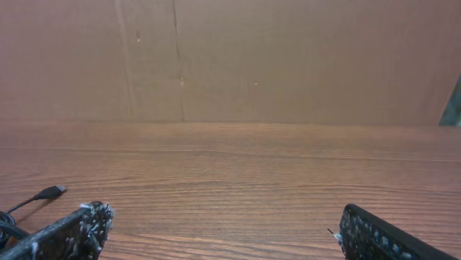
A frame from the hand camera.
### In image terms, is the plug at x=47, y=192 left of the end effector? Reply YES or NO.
YES

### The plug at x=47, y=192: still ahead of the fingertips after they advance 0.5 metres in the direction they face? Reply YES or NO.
NO

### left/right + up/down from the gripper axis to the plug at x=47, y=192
left 0.291 metres, down 0.176 metres

